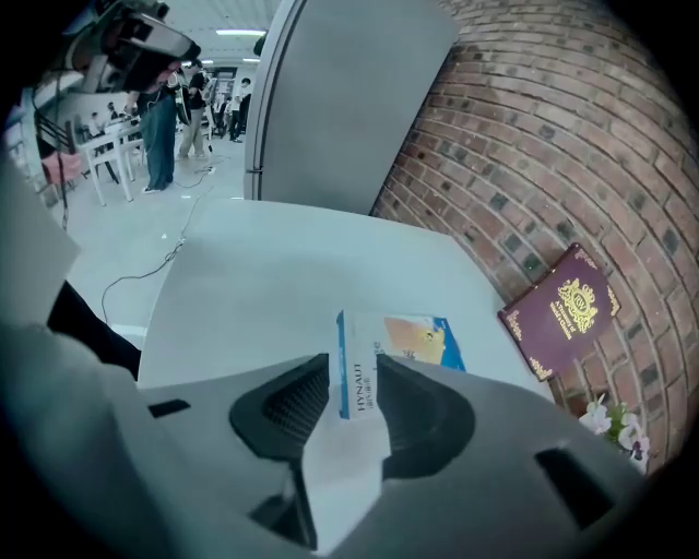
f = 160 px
relative depth the point at (359, 297) wrt the box @ (410, 340):
4.0 centimeters.
the point at (391, 173)/the point at (375, 163) farther from lens:
The point at (391, 173).
est. distance the point at (375, 163) to the box @ (410, 340):
65.3 centimeters.
farther of the point at (322, 134) and the point at (469, 320):
The point at (322, 134).
closest between the point at (376, 249) and the point at (395, 309):
The point at (395, 309).
